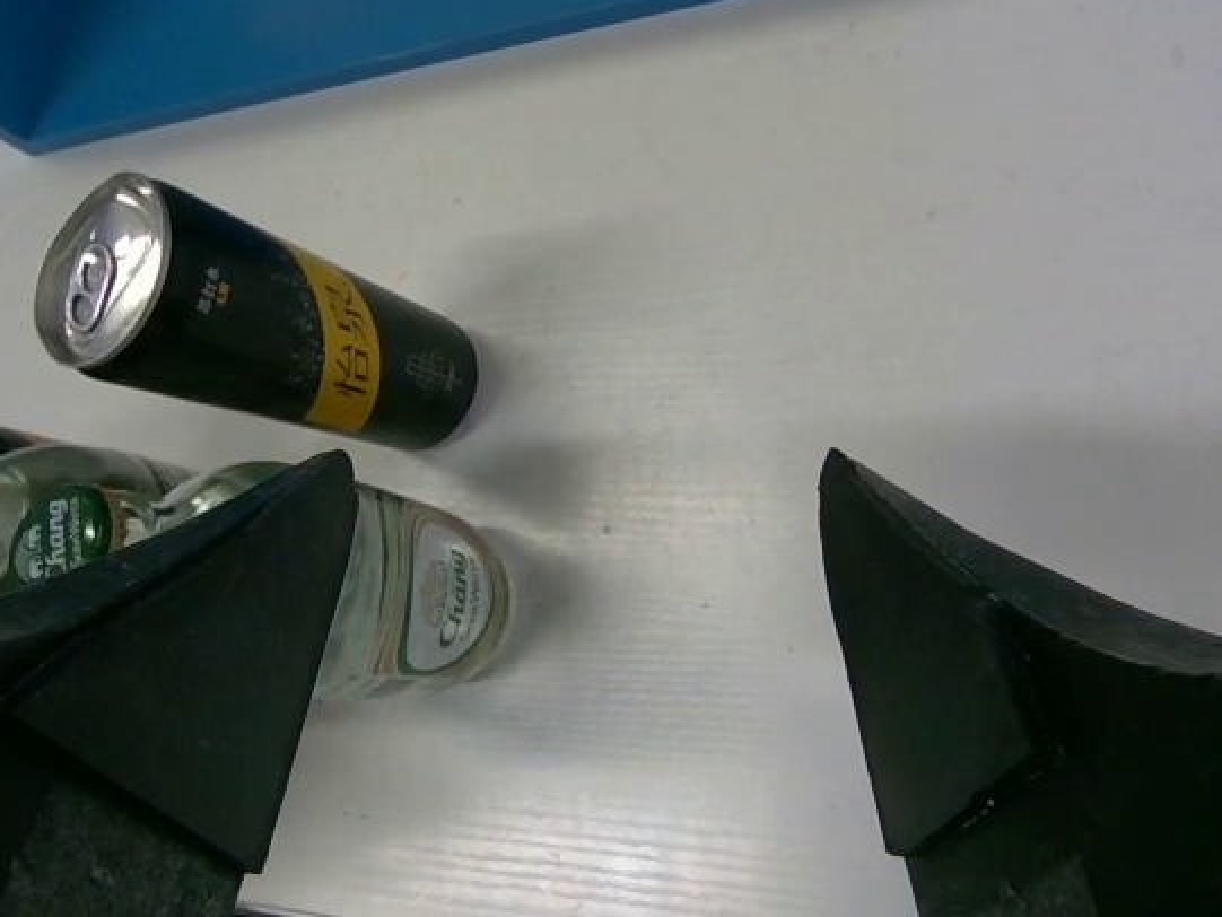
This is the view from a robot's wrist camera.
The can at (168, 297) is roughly 5.2 centimetres across.
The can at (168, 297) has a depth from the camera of 22.8 centimetres.
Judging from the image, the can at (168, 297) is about 14.6 centimetres long.
